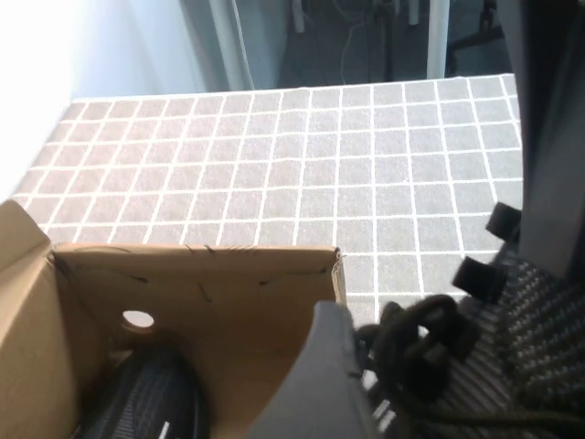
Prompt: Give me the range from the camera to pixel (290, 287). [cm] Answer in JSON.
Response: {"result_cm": 37.3}

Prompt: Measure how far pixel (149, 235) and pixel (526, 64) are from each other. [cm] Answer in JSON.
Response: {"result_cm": 48.4}

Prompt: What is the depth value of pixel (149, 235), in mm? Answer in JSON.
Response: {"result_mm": 571}

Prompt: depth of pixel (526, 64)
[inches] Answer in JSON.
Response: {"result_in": 5.2}

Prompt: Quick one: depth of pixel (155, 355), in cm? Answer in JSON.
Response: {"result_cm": 41.3}

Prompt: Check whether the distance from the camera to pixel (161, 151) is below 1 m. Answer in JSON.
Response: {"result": true}

